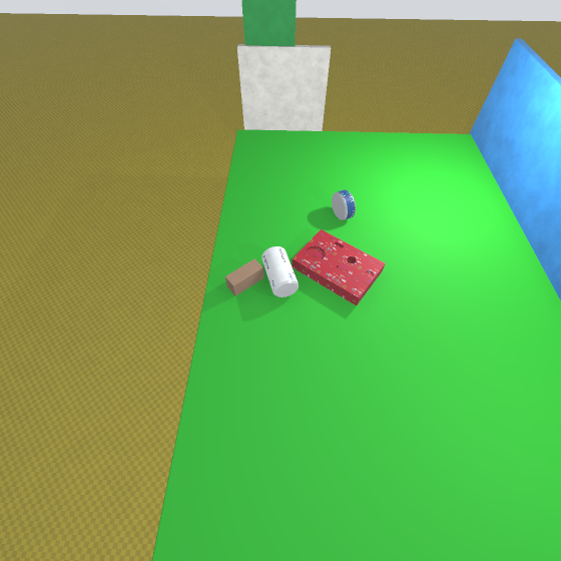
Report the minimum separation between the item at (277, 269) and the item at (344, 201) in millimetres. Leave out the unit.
218
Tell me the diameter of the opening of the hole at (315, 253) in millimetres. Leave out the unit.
53
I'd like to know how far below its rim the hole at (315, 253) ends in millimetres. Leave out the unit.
7
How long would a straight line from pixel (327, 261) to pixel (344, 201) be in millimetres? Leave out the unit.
199
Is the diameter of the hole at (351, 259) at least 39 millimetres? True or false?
false
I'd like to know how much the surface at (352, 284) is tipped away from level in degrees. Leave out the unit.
0
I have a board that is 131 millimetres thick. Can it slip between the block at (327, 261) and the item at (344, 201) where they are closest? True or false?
false
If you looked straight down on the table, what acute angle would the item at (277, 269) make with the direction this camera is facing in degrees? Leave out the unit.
16
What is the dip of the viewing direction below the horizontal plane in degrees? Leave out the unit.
54
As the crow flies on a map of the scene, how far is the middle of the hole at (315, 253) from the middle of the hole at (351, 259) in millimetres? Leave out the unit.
97
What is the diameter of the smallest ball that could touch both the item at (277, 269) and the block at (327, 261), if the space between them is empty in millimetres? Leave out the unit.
9
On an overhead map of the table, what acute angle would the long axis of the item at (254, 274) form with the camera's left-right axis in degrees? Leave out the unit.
39
